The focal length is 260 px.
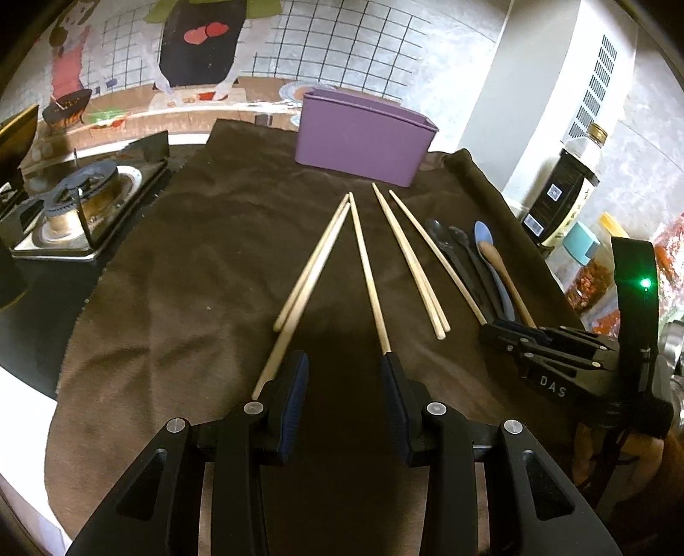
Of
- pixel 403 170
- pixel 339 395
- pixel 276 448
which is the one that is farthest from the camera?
pixel 403 170

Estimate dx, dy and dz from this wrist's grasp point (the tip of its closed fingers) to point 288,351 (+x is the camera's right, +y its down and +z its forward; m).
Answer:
(-0.034, 0.005, 0.031)

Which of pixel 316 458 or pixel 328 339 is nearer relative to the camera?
pixel 316 458

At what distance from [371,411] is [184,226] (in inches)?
8.58

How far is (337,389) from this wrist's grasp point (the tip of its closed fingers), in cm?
3.5

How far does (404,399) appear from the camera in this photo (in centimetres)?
8.3

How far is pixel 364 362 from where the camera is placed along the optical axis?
17.0 centimetres

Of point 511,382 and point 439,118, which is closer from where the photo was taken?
point 511,382

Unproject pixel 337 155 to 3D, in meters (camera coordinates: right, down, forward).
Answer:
(-0.009, -0.184, 0.334)

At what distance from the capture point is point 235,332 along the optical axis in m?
0.160

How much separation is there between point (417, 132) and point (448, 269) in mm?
194

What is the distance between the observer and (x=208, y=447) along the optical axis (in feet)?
0.206

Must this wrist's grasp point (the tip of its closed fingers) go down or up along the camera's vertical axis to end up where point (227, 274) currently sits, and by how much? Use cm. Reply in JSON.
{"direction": "up", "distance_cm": 4.6}

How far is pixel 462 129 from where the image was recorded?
0.443 meters

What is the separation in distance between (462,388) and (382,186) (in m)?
0.285

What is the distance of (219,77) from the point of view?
32.1 centimetres

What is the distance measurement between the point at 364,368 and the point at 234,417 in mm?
108

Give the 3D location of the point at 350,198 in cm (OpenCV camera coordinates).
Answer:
(0.9, -10.9, 30.5)

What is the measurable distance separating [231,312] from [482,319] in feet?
0.703

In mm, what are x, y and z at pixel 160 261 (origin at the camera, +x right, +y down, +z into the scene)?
(-147, -21, 174)

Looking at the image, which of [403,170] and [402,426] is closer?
[402,426]

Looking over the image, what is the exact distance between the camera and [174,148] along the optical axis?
0.319 metres

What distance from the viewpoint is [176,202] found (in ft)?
0.726

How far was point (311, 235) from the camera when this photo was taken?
0.242m

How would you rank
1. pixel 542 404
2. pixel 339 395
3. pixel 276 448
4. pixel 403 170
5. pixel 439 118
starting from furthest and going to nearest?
pixel 439 118 → pixel 403 170 → pixel 542 404 → pixel 339 395 → pixel 276 448

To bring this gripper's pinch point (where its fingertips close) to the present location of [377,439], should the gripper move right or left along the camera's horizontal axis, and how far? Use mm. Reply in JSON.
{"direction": "right", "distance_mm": 20}

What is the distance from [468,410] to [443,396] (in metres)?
0.023
